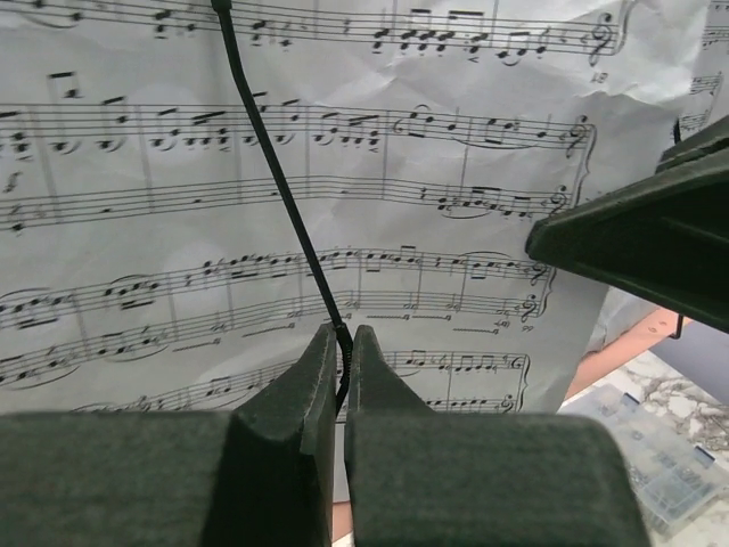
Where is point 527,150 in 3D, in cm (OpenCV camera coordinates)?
(5.0, -4.0, 13.9)

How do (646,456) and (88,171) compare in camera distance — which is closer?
(88,171)

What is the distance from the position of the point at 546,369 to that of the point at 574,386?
8.7 cm

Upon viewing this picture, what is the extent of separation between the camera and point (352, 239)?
0.150 m

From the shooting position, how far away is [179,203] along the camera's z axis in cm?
12.6

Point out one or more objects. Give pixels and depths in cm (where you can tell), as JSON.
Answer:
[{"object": "thin black wire", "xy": [275, 171]}, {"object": "sheet-music page", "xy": [456, 218], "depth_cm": 14.7}]

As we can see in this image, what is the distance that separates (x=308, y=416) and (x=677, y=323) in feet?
1.005

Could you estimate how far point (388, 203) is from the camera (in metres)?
0.145

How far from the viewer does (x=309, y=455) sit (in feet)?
0.219

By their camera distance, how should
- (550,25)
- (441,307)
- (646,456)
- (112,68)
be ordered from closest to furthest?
(112,68)
(550,25)
(441,307)
(646,456)

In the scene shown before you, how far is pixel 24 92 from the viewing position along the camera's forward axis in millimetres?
102

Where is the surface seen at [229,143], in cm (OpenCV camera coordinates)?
(-3.9, -3.9, 12.7)

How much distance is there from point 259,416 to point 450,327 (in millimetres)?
102

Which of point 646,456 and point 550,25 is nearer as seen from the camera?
point 550,25

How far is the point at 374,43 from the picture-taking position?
0.128m

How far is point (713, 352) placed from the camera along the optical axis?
0.809m

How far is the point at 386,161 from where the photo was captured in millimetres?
139

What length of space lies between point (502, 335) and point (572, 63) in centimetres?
9.4
